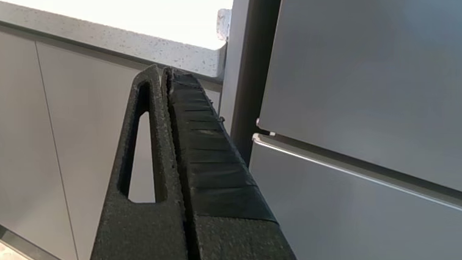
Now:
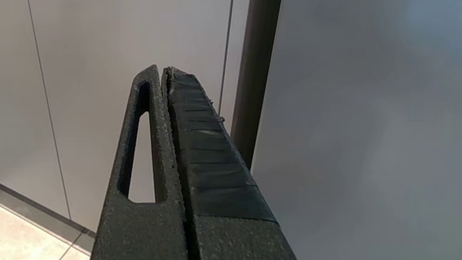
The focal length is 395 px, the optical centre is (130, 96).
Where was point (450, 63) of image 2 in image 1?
[361, 238]
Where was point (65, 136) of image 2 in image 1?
[77, 207]
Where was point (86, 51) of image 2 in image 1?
[96, 151]
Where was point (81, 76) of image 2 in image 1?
[92, 167]
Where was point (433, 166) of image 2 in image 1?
out of view
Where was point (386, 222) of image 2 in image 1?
out of view
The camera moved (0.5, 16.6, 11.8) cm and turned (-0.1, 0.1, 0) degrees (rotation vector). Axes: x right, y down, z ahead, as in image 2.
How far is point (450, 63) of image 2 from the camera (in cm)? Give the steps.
Match in image 1: (361, 238)
Lens distortion: too large to triangulate
Depth by eye ~ 27.6 cm
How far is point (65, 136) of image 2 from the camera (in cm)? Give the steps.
Match in image 1: (77, 207)
Lens distortion: small
Without the rotation = (77, 207) rotated by (0.1, -0.1, 0) degrees = (76, 206)
Parallax in y = 206 - 136 = 70 px
Pixels from centre = 206 - 96 = 110 px
Depth = (focal length * move down - pixels from centre * move ahead) / parallax = (395 * 16.6 - 110 * 11.8) / 70 = (6557 - 1298) / 70 = 5259 / 70 = 75.1 cm
